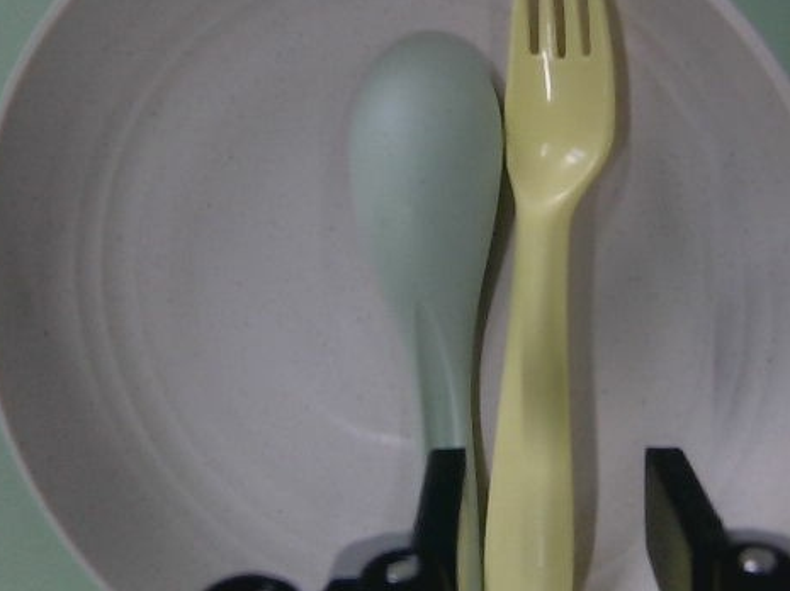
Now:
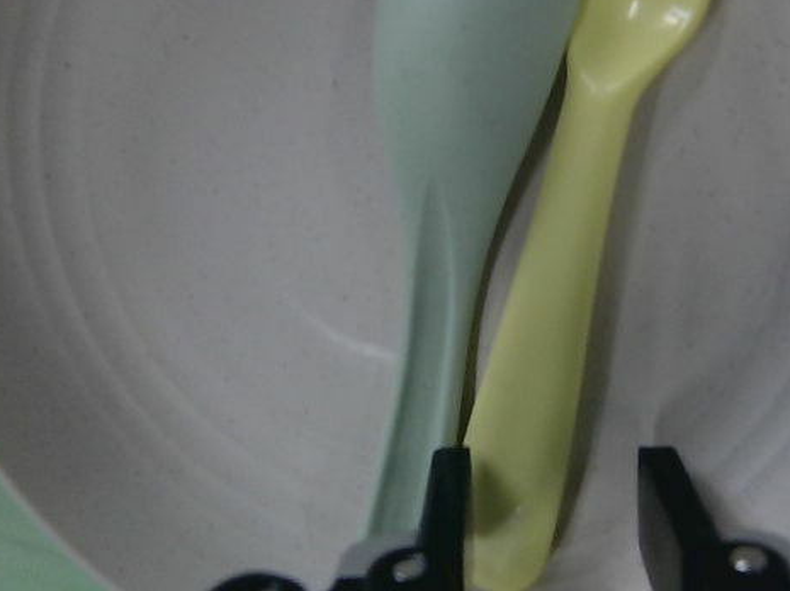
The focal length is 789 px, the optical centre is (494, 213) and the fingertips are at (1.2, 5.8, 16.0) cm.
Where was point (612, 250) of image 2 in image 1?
[573, 334]
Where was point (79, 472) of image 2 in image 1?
[160, 570]
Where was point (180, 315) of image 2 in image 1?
[229, 428]
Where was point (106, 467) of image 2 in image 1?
[181, 564]
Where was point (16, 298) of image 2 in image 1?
[95, 431]
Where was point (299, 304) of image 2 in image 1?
[324, 408]
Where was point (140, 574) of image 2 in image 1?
out of view
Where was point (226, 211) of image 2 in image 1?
[256, 339]
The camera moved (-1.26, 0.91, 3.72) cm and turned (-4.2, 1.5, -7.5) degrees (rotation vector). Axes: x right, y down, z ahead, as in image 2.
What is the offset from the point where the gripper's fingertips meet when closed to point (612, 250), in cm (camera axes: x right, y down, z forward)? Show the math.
Same point in image 1: (573, 334)
Lens distortion: small
With the camera's turn undone = (573, 334) rotated by (4.2, -1.5, 7.5) degrees = (539, 283)
Disparity in x = 539 - 612 = -73 px
Pixels from centre = 539 - 494 = 45 px
Depth = (focal length · move right - pixels from centre · move ahead) / disparity = (789 · (-1.26) - 45 · 3.72) / (-73) = (-994.14 - 167.4) / (-73) = -1161.54 / (-73) = 15.9 cm
Right of the camera = (x - centre x) · depth / focal length = (612 - 494) · 15.9 / 789 = 2.4 cm
Down from the camera = (y - centre y) · depth / focal length = (250 - 213) · 15.9 / 789 = 0.7 cm
From the fingertips = (right, down, depth) - fingertips = (2.4, 0.7, 15.9) - (1.2, 5.8, 16.0) = (1.2, -5.1, -0.1) cm
Between the fingers? no
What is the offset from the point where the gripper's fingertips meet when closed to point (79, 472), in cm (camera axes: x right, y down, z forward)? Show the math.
Same point in image 1: (160, 570)
Lens distortion: small
With the camera's turn undone = (160, 570) rotated by (4.2, -1.5, 7.5) degrees = (106, 460)
Disparity in x = 106 - 79 = 27 px
Pixels from centre = 106 - 494 = -388 px
Depth = (focal length · move right - pixels from centre · move ahead) / disparity = (789 · (-1.26) - (-388) · 3.72) / 27 = (-994.14 - (-1443.36)) / 27 = 449.22 / 27 = 16.6 cm
Right of the camera = (x - centre x) · depth / focal length = (79 - 494) · 16.6 / 789 = -8.7 cm
Down from the camera = (y - centre y) · depth / focal length = (472 - 213) · 16.6 / 789 = 5.4 cm
From the fingertips = (right, down, depth) - fingertips = (-8.7, 5.4, 16.6) - (1.2, 5.8, 16.0) = (-9.9, -0.4, 0.6) cm
Between the fingers? no
